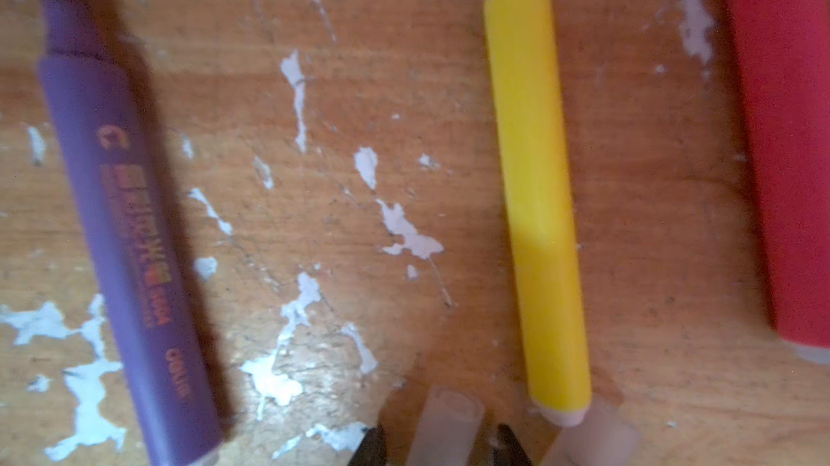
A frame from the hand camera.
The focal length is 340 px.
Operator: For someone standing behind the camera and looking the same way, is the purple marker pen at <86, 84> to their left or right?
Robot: left
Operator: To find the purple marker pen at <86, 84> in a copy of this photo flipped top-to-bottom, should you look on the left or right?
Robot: left
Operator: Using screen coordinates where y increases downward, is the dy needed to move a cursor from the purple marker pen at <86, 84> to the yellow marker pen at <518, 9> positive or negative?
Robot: negative
